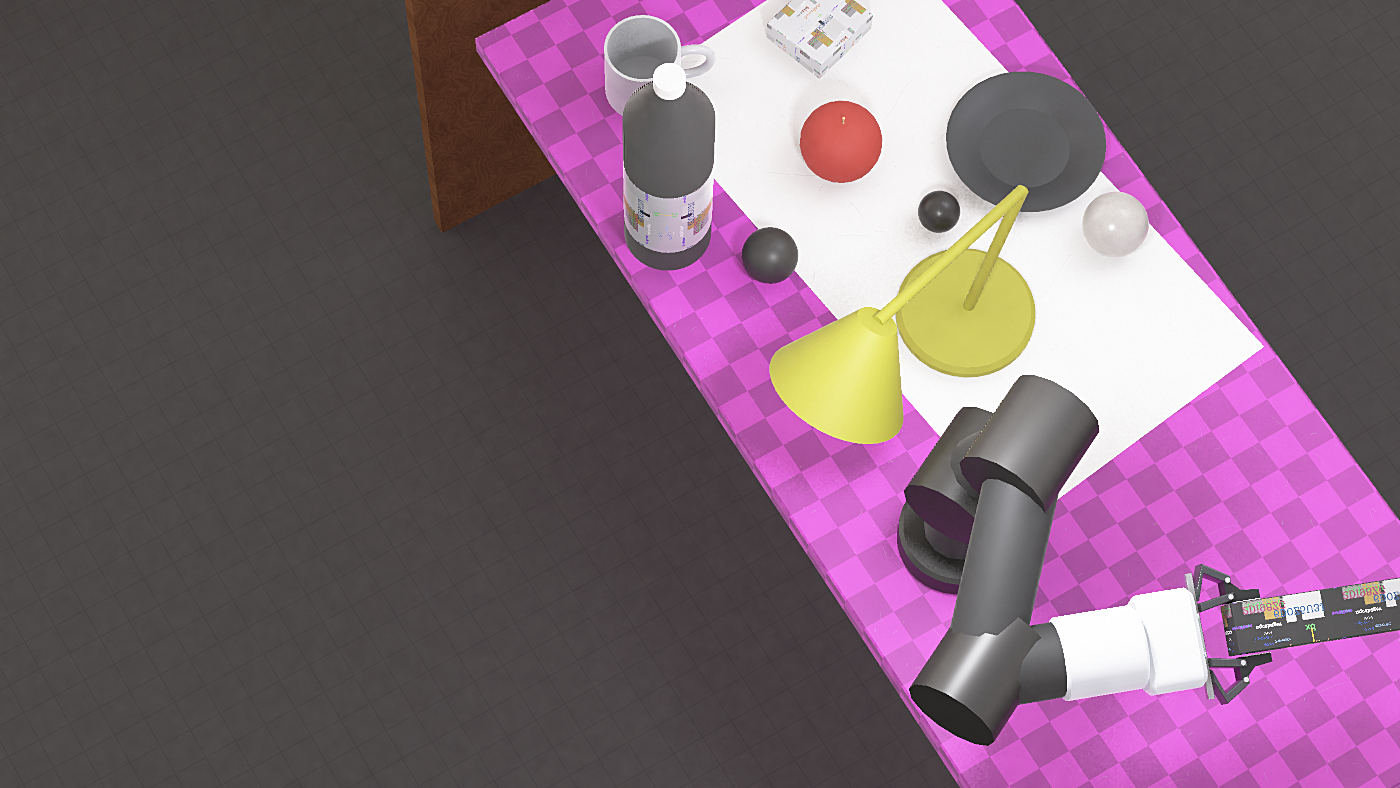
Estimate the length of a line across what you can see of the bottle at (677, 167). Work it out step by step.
Real span ≈ 8.6 cm
Edge pixels: (623, 167), (713, 167)
Span in the image = 713 − 623 = 90 px
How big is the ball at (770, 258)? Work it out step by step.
Real span ≈ 5.5 cm
Edge pixels: (770, 227), (770, 283)
Span in the image = 283 − 227 = 56 px
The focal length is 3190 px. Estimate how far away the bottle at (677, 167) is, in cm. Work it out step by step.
Distance = focal length × real span ÷ span in the image = 3190 × 8.6 ÷ 90 = 304.8 cm
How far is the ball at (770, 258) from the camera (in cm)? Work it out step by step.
Distance = focal length × real span ÷ span in the image = 3190 × 5.5 ÷ 56 = 313.3 cm
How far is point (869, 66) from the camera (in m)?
3.299
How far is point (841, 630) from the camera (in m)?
3.743
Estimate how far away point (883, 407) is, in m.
2.933
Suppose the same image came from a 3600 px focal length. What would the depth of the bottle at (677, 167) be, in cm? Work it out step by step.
Distance = focal length × real span ÷ span in the image = 3600 × 8.6 ÷ 90 = 344.0 cm
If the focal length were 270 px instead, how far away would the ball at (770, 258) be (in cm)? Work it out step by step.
Distance = focal length × real span ÷ span in the image = 270 × 5.5 ÷ 56 = 26.5 cm
